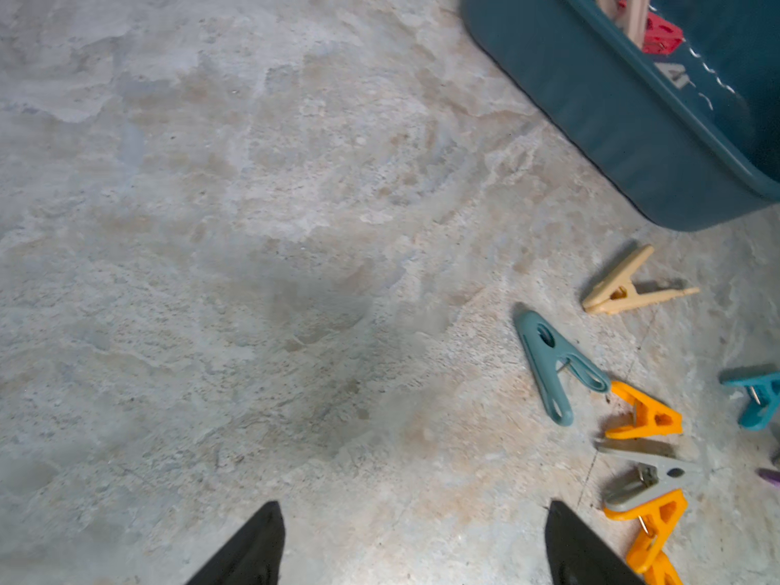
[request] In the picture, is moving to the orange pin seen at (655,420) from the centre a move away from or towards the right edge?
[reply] Towards.
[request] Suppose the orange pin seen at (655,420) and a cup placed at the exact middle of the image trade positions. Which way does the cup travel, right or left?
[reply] Right.
